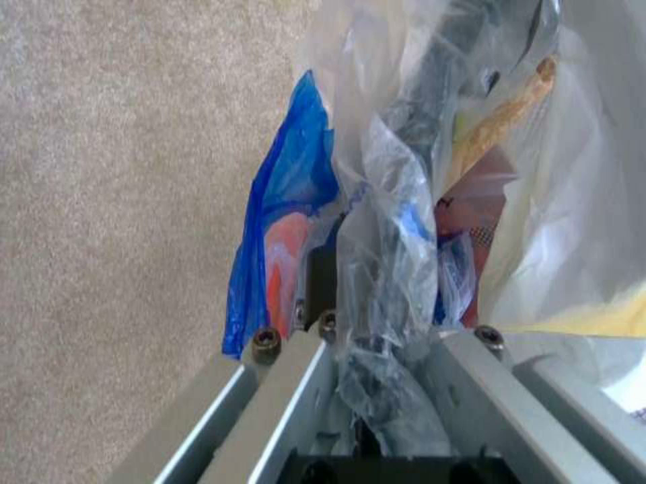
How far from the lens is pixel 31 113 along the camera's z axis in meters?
0.36

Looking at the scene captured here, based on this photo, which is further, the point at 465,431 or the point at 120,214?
the point at 120,214

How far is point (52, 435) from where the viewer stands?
13.19 inches

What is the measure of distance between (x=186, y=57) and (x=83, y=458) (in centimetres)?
38.4

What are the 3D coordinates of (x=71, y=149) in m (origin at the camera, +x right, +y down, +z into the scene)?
(-0.290, -0.080, 0.378)

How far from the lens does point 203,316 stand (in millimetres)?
416

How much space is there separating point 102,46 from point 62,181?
13.7 centimetres

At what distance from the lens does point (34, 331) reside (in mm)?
340

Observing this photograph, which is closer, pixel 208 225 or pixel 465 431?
pixel 465 431

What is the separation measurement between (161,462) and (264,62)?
1.666ft

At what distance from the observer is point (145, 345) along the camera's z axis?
1.261ft

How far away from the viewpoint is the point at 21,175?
0.35m

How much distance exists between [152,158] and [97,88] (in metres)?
0.09

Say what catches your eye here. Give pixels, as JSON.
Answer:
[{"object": "brown paper scrap", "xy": [501, 121]}, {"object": "clear plastic liner", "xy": [387, 269]}]

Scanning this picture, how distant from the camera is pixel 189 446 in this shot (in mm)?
67

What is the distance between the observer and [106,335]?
36.8cm

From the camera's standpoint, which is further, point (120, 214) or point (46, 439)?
point (120, 214)

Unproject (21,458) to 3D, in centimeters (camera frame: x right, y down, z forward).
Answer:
(-29.6, 16.0, 32.2)
